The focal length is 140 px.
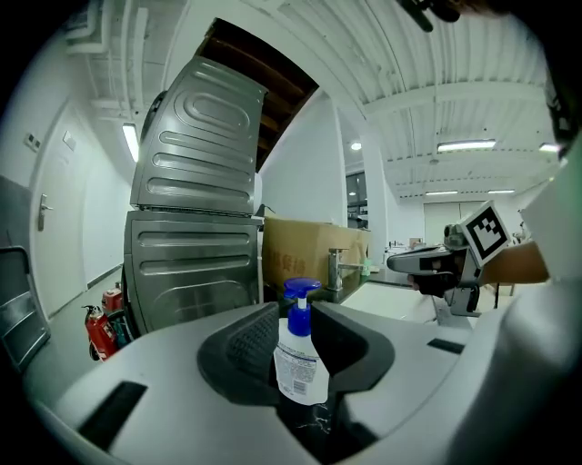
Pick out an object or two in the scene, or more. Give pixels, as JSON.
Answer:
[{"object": "bottle", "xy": [300, 359]}]

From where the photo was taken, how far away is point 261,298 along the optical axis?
0.634 m

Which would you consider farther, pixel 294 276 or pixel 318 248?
pixel 294 276

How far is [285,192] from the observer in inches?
63.97

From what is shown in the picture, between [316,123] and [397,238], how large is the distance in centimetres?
509.4

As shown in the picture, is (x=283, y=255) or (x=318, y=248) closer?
(x=318, y=248)

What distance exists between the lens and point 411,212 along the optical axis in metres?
4.116

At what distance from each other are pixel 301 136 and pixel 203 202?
154.2 centimetres

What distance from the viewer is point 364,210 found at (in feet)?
14.258

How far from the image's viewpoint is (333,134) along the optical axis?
1175mm

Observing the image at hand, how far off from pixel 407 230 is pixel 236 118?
5.866 meters

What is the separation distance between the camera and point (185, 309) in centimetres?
38.6

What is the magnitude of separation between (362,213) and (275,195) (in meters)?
3.710

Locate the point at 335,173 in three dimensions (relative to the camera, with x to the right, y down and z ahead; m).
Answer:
(0.390, -0.564, 1.183)

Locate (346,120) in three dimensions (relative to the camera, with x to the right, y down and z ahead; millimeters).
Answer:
(720, -1560, 1482)

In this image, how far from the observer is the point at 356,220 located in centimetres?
161.2

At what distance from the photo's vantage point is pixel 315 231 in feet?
2.056

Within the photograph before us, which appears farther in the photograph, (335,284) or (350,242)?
(350,242)
